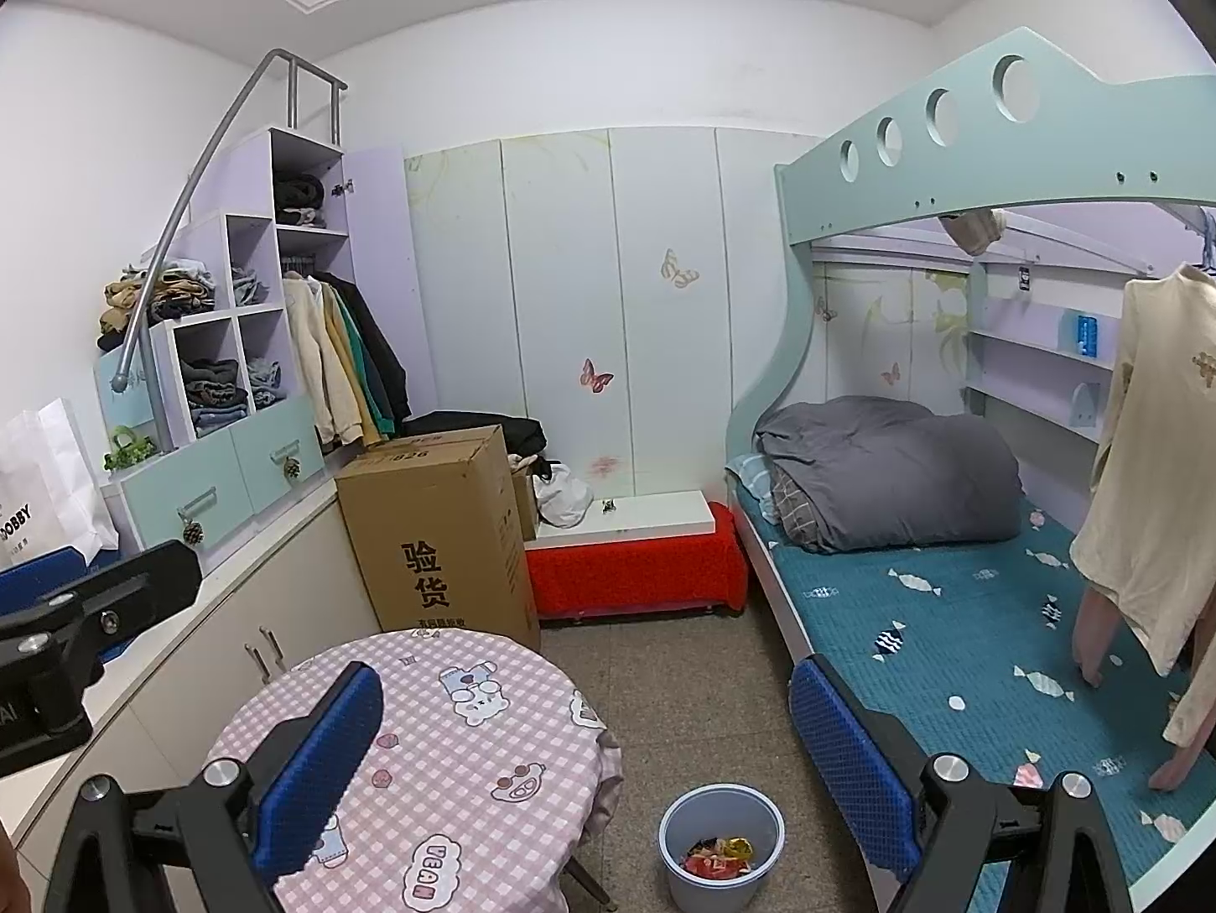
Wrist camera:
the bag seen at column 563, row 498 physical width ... 21.2cm.
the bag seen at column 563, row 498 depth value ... 185.8cm.
